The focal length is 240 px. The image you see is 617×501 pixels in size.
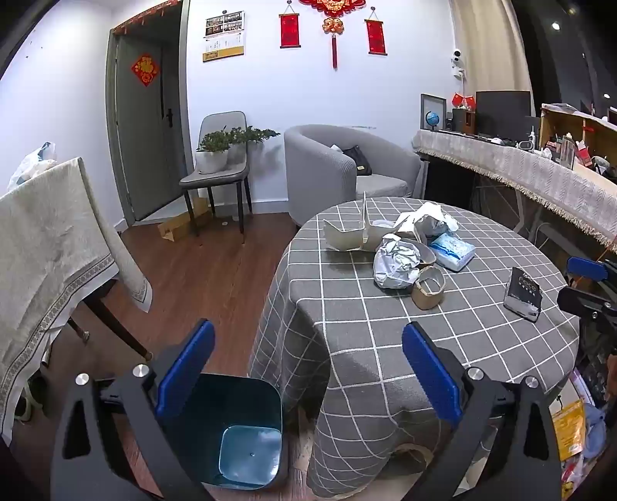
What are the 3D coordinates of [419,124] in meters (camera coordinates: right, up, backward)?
(0.882, 1.019, -1.486)

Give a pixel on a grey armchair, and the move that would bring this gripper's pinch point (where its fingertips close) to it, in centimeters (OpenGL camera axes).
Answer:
(332, 165), offset (10.9, 41.3, -82.1)

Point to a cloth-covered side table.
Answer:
(49, 246)

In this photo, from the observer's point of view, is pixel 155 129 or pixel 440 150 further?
pixel 155 129

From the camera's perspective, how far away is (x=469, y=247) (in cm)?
28.5

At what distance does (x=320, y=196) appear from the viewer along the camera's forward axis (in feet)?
3.62

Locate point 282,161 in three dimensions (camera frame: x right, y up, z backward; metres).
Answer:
(-0.180, 0.690, -1.648)

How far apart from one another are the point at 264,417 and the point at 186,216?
1554mm

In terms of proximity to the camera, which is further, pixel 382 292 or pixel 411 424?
pixel 382 292

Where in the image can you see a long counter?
(520,168)

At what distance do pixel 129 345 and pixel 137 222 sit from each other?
1.87 meters

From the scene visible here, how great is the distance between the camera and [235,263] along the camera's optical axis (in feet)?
4.08

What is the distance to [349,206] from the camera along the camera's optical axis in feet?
1.51

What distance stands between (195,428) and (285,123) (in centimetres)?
173.7

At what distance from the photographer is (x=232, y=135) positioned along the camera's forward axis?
4.191 feet

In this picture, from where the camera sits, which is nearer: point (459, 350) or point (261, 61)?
point (459, 350)

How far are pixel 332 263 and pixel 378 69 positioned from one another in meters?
1.75

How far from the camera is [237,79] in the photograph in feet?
4.25

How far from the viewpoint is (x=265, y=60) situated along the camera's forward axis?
4.035 ft

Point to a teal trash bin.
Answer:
[235,436]

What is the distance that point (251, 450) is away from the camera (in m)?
0.46
